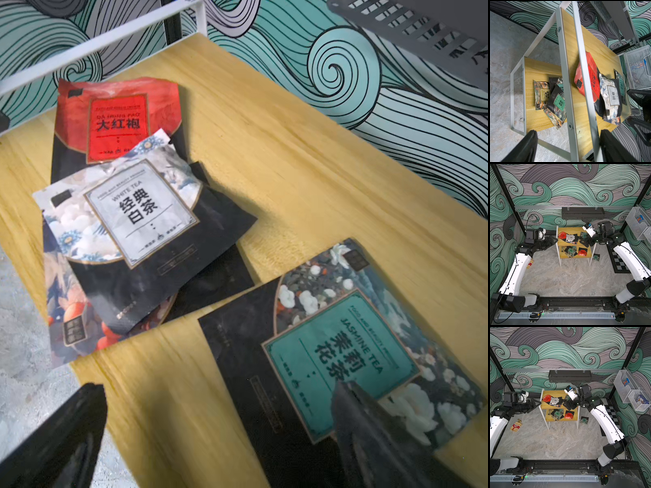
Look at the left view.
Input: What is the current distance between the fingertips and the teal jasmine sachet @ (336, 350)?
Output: I estimate 0.055 metres.
